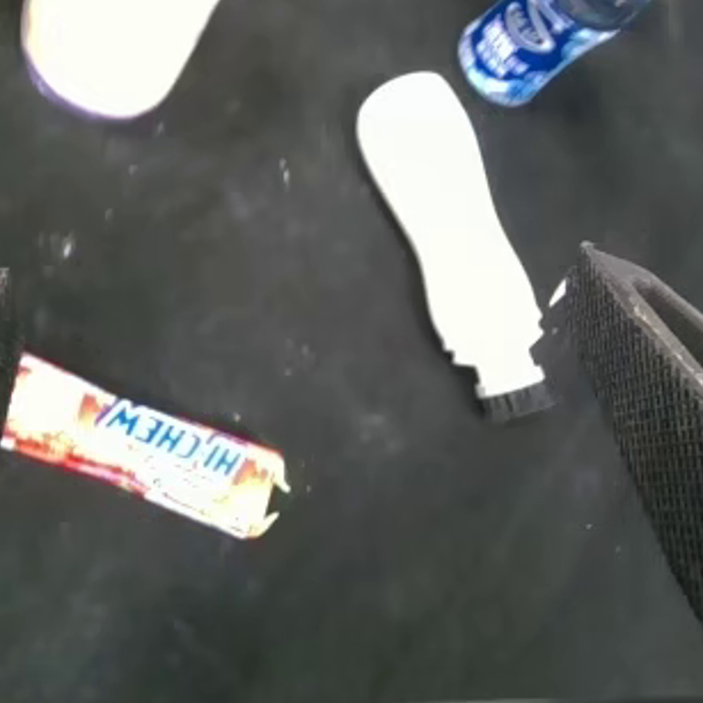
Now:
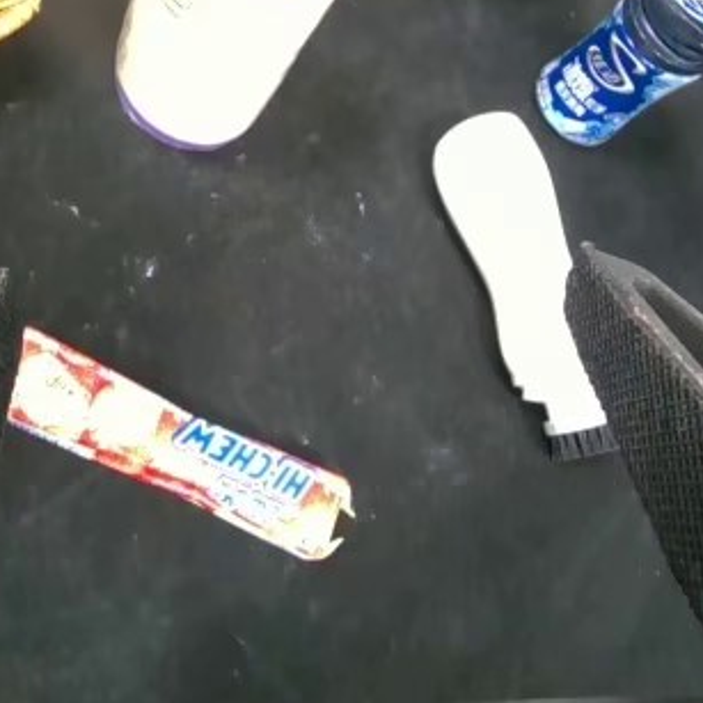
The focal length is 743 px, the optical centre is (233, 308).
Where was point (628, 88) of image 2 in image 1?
[548, 46]
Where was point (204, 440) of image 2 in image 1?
[130, 423]
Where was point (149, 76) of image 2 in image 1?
[58, 45]
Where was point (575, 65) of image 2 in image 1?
[496, 24]
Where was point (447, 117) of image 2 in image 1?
[370, 80]
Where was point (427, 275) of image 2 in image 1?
[355, 243]
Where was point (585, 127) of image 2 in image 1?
[507, 86]
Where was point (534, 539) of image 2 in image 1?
[469, 501]
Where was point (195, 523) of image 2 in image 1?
[125, 508]
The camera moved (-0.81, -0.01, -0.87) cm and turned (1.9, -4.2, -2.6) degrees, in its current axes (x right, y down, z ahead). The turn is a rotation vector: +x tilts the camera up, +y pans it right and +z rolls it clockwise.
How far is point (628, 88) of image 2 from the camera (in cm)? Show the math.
Same point in image 1: (548, 46)
Lens distortion: small
Without the rotation = (548, 46) rotated by (-1.9, 4.2, 2.6) degrees = (622, 81)
Shift in y = 81 - 88 = -7 px, too small to triangulate
Estimated depth ~ 33.6 cm
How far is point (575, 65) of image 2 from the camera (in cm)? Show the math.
Same point in image 1: (496, 24)
Lens distortion: small
Without the rotation = (496, 24) rotated by (-1.9, 4.2, 2.6) degrees = (568, 58)
Shift in x = 568 - 575 = -7 px, too small to triangulate
Estimated depth ~ 35.2 cm
